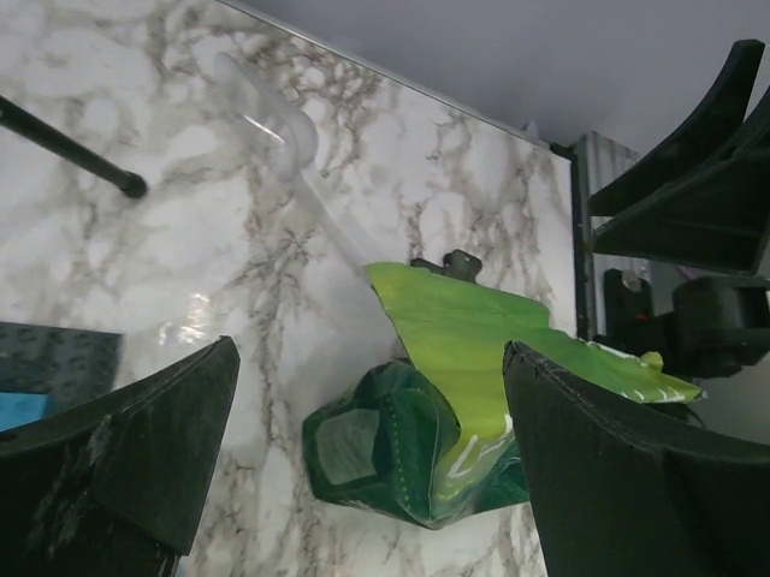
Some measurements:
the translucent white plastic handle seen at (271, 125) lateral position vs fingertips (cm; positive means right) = -10.5
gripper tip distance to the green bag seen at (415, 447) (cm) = 12.9
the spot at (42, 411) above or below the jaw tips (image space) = below
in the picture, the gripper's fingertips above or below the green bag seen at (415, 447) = above
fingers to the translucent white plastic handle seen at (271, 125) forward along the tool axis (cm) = 32.9
